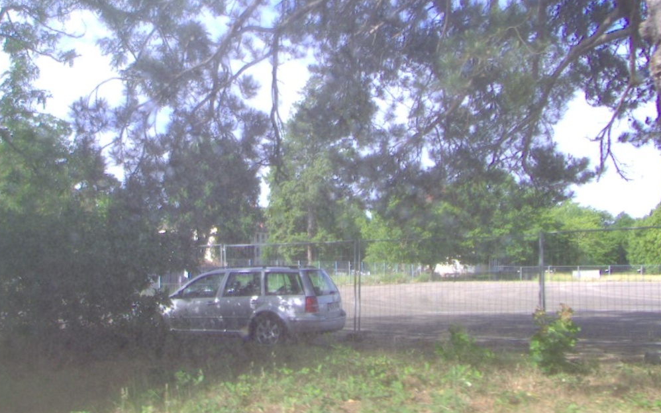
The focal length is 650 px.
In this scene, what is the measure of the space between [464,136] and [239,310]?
528 centimetres

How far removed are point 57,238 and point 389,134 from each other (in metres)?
7.55

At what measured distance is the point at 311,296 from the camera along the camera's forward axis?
11162 mm

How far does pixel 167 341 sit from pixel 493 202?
7307 millimetres

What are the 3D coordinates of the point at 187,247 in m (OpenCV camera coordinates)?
(-2.08, 0.57, 9.28)

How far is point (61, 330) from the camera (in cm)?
889

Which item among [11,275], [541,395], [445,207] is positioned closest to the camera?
[541,395]

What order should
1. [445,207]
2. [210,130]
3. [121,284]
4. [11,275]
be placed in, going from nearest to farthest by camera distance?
[11,275], [121,284], [210,130], [445,207]

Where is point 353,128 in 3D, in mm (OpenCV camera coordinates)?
(356, -1306, 11837)

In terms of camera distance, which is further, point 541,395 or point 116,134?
point 116,134

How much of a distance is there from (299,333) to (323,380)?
14.7 feet

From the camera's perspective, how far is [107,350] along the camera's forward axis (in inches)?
357

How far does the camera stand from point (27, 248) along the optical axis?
7.38 metres

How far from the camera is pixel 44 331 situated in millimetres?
8235

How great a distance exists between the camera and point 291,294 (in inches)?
447

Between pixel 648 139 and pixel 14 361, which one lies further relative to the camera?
pixel 648 139

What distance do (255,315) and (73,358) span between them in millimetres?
3629

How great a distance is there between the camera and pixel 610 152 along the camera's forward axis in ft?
35.2

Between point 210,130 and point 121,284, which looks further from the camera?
point 210,130

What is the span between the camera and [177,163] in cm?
845

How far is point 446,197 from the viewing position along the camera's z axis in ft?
43.3

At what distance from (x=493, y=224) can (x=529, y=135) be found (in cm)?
197

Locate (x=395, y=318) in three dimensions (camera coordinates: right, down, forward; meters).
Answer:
(1.82, 3.14, 19.26)
